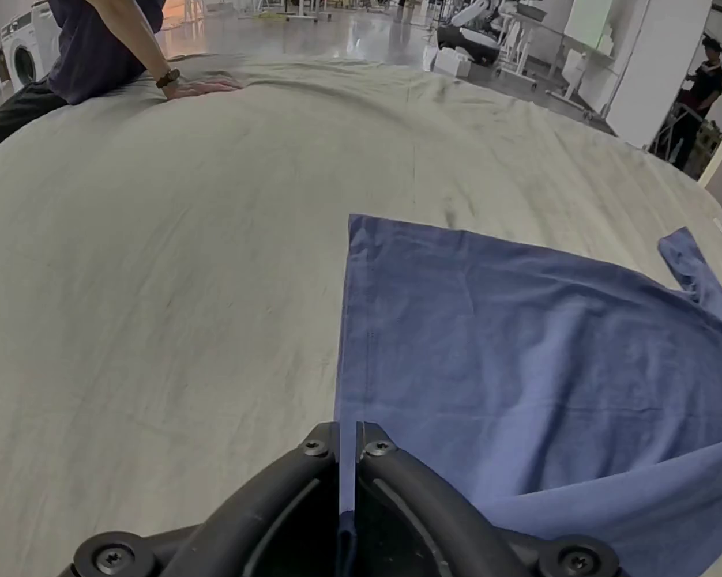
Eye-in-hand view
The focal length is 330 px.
Could you tell me how far apart pixel x=275, y=169 and pixel x=566, y=296 really are? -> 31.2 centimetres.
How far away from the viewer does pixel x=176, y=134 sit? -> 36.7 centimetres.
Does pixel x=541, y=203 or pixel x=556, y=422 sit farther from the camera? -> Pixel x=541, y=203.
How far back from the lens is pixel x=425, y=231? -> 28.6 centimetres.
camera distance: pixel x=390, y=120 less than pixel x=566, y=296? -> Nope.
